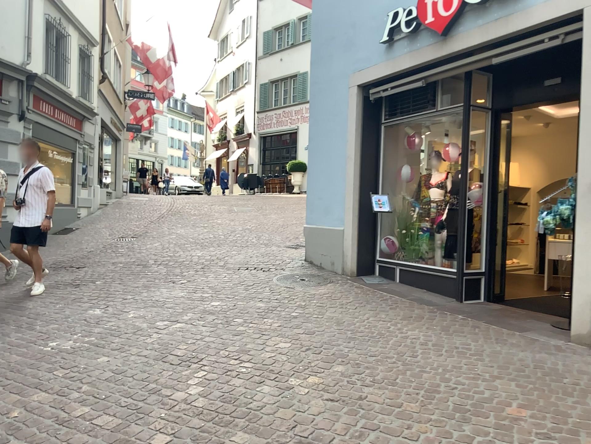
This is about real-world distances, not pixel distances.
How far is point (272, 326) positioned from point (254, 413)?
169cm

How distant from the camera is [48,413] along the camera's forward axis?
2.85m

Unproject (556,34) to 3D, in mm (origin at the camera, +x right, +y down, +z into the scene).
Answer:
(2243, -1580, 4145)

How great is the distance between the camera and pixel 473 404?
2.80 metres

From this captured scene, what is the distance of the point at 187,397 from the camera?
3.00 metres

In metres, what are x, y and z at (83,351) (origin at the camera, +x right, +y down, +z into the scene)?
(-1.65, 1.03, 3.91)

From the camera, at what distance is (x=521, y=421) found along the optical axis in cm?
259

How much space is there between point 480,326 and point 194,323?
261 centimetres

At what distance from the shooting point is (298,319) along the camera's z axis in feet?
15.2

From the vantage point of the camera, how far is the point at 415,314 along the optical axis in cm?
486

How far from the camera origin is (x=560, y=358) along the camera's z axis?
3545 mm

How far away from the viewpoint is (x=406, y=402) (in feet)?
9.35

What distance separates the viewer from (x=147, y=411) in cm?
285

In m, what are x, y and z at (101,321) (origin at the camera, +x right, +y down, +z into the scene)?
(-1.82, 0.96, 4.74)
